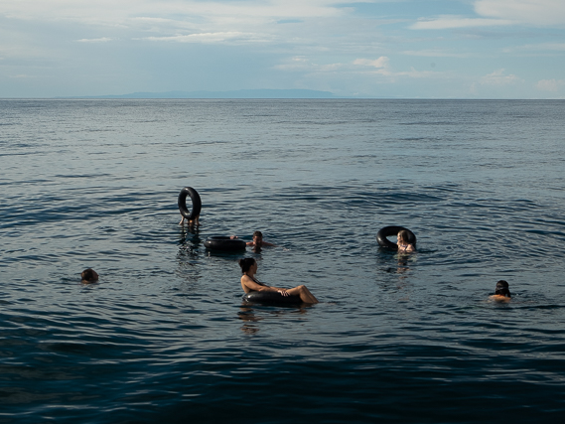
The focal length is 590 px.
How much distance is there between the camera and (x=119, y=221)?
2344 cm

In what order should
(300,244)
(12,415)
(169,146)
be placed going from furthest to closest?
(169,146) → (300,244) → (12,415)

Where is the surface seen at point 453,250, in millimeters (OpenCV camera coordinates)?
(5353, 1214, 18413)

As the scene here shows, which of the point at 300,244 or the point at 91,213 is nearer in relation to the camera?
the point at 300,244

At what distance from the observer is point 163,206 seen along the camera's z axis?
26949mm

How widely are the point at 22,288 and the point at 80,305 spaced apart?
233 centimetres

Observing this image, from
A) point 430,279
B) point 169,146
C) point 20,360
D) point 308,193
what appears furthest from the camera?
point 169,146

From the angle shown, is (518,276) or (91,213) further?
(91,213)

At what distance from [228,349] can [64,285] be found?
6.41 metres

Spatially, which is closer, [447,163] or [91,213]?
[91,213]

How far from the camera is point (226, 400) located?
8.87 metres

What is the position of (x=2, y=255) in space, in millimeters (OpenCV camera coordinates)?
(-8612, 1344, 18176)

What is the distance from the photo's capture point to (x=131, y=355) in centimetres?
1057

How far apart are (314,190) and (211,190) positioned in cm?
558

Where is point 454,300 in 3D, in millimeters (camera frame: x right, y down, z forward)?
(3980, 2047, 13611)

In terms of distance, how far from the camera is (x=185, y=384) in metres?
9.32

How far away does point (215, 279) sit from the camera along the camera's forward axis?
1585cm

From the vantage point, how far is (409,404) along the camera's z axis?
28.4ft

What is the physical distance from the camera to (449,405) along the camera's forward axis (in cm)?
854

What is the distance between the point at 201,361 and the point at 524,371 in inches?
213

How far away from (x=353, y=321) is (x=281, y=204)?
15131 mm

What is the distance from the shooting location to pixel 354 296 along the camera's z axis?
46.4 feet

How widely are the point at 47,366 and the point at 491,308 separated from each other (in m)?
9.12
